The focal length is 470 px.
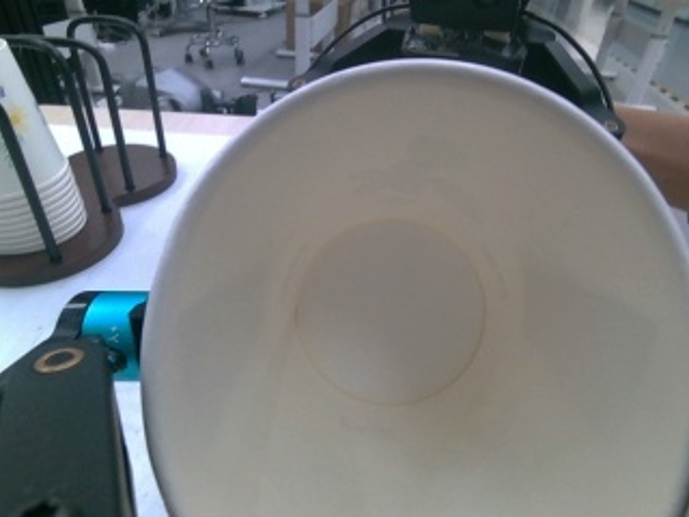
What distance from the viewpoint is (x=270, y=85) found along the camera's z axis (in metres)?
2.613

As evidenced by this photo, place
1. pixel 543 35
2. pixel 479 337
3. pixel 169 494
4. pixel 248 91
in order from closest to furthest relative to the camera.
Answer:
pixel 169 494, pixel 479 337, pixel 543 35, pixel 248 91

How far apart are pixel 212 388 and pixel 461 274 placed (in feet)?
0.192

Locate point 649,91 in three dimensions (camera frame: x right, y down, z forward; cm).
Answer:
(194.7, -106.7, 295.0)

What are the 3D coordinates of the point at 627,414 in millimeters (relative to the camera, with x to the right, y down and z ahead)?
(46, 25, 75)

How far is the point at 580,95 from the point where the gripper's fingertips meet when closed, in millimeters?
124

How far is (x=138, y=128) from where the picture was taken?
0.537m

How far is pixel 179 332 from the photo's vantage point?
0.236 feet

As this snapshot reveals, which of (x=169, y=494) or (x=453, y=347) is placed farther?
(x=453, y=347)

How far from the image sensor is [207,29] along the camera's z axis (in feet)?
11.755

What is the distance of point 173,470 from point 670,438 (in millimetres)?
74

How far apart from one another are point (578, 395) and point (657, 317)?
0.020m

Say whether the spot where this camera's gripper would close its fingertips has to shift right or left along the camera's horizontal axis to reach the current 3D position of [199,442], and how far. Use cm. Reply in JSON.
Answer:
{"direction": "left", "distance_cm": 3.4}

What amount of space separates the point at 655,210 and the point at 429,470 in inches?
2.49

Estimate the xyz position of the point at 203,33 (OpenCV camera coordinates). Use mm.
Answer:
(-1081, -1726, 3570)

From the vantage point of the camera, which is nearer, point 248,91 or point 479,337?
point 479,337

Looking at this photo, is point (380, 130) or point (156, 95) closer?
point (380, 130)

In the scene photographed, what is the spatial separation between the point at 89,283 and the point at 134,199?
4.09 inches

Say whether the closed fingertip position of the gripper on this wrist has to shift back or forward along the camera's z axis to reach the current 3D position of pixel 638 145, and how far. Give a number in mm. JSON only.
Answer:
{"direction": "forward", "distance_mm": 216}

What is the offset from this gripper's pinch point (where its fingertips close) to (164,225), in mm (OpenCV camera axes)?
(-153, -34, 259)

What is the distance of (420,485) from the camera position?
93 millimetres

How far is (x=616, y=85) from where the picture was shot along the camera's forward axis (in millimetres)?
2975

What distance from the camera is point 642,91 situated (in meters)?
2.748

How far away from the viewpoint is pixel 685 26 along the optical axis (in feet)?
15.495

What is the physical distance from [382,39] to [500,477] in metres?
0.173

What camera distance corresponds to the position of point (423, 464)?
0.095m

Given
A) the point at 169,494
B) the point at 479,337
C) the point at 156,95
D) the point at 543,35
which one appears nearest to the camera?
the point at 169,494
